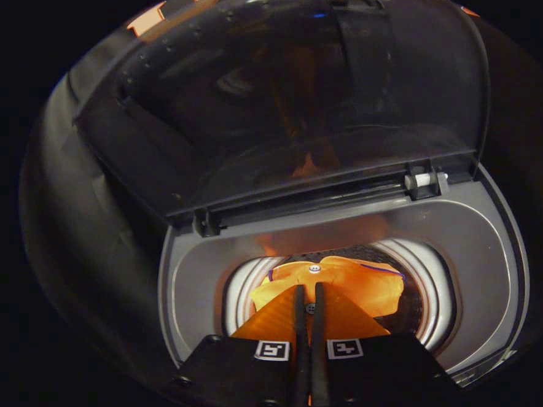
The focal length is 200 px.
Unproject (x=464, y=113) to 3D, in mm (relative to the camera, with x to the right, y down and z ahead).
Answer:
(146, -87, 86)

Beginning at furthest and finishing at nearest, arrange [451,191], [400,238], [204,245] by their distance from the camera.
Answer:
[204,245], [400,238], [451,191]

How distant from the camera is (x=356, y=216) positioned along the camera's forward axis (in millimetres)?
156

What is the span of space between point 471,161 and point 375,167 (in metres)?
0.105

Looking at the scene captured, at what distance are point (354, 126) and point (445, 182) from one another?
0.098 m

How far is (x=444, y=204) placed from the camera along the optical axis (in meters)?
0.120

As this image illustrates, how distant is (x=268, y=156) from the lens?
16.2 cm

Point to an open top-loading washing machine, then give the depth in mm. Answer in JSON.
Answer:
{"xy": [467, 244], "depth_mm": 112}

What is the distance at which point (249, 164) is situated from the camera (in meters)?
0.171

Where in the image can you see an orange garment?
(368,283)

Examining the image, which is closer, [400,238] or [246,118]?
[246,118]

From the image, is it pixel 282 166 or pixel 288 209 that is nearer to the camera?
pixel 282 166

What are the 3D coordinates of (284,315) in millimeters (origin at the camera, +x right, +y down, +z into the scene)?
(4, 74, 99)

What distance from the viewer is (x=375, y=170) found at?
0.151 metres

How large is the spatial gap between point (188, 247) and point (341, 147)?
21.1 centimetres

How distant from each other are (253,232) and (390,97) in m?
0.180

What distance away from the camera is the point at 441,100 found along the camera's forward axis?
88 mm

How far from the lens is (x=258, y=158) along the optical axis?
0.165m

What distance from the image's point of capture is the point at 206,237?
0.734ft
